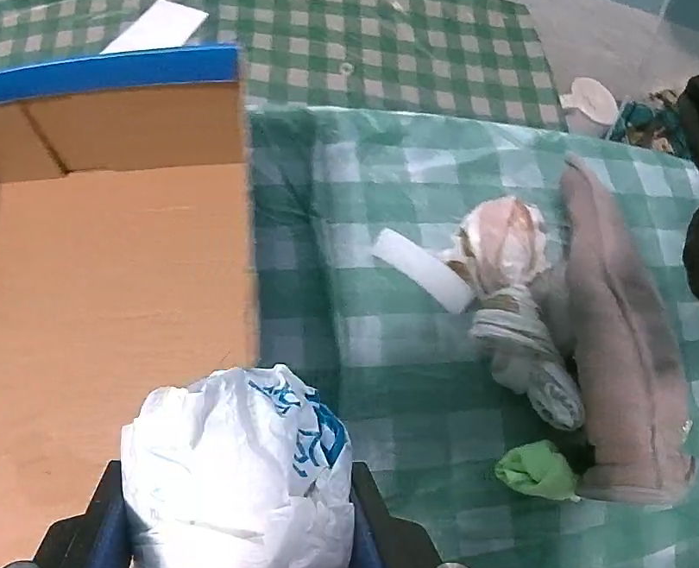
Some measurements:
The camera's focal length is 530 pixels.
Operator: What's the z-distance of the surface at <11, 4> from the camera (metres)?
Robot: 0.735 m
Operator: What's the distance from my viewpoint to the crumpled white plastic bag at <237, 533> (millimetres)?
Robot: 79 mm
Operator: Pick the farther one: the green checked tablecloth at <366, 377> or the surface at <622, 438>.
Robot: the green checked tablecloth at <366, 377>
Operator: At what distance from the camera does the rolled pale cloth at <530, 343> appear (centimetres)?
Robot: 28.7 cm
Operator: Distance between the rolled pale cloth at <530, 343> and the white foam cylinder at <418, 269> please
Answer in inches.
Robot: 3.1 in
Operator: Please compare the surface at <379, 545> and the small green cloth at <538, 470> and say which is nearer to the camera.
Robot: the surface at <379, 545>
